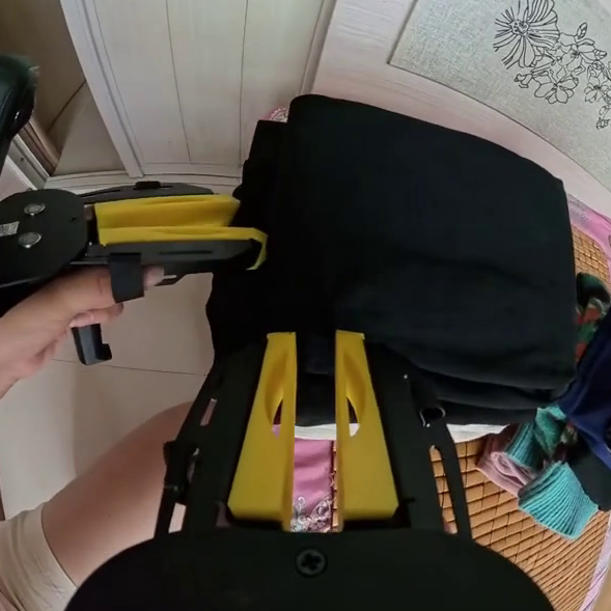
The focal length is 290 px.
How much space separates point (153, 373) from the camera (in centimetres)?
84.7

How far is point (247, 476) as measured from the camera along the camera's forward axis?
0.203 feet

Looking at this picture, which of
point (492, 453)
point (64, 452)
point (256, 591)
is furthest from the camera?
point (64, 452)

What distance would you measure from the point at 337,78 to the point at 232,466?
65.4 centimetres

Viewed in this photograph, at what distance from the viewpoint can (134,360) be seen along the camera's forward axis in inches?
33.39

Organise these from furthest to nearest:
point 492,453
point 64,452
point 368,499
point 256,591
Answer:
point 64,452 > point 492,453 > point 368,499 > point 256,591

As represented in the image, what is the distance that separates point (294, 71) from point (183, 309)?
0.774 meters

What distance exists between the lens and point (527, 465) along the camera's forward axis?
0.288 meters

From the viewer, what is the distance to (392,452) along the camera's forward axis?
6.7cm

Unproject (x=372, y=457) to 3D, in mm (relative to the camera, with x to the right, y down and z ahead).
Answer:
(17, 38, 66)

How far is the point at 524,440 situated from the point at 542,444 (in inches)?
1.03

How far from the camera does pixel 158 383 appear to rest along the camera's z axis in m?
0.842

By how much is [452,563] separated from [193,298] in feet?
3.230

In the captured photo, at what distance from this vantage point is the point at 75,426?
0.754 meters

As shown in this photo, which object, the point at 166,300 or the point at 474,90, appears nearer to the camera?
the point at 474,90

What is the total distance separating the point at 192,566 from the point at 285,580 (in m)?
0.018

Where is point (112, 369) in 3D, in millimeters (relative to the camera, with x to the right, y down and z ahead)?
(-644, 202, 828)

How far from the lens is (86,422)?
2.514ft

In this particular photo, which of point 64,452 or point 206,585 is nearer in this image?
point 206,585

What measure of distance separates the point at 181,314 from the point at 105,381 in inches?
13.72

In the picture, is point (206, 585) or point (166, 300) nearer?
point (206, 585)

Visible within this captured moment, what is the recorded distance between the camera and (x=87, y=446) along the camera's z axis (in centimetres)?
74.4

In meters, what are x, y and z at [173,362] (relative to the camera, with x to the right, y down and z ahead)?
(-0.425, 0.178, 0.867)
